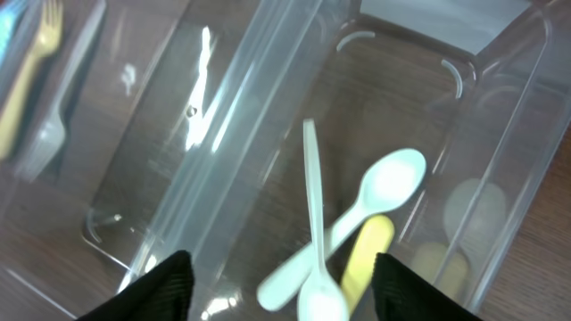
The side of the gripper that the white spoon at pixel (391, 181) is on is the right.
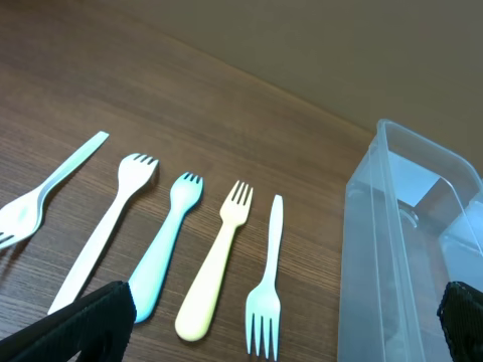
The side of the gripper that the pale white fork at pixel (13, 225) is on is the left.
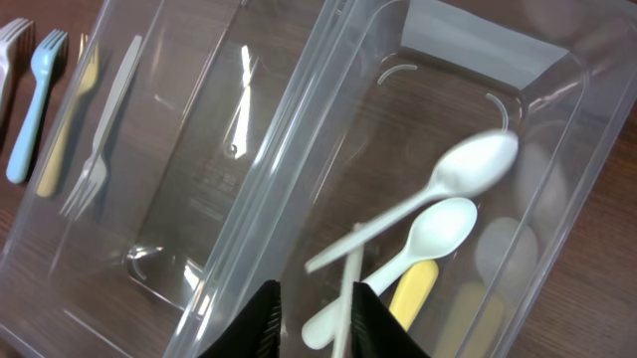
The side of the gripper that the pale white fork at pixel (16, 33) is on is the left.
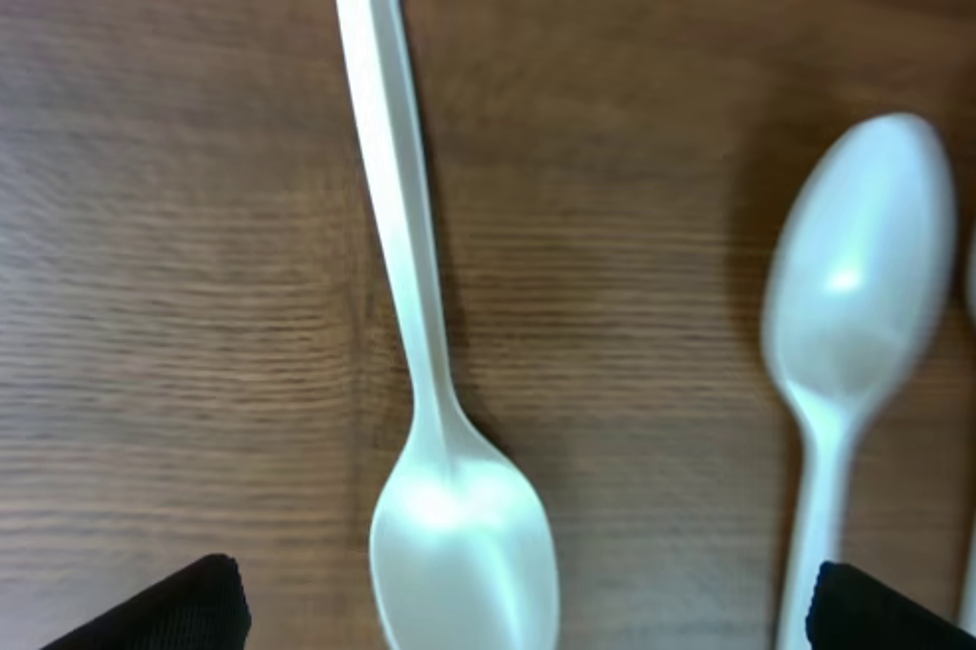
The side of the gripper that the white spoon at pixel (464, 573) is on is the left.
